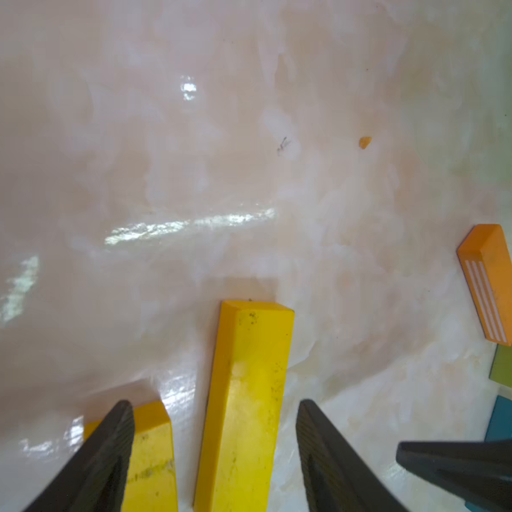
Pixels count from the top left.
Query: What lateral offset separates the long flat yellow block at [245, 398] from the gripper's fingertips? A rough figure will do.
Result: 1 cm to the right.
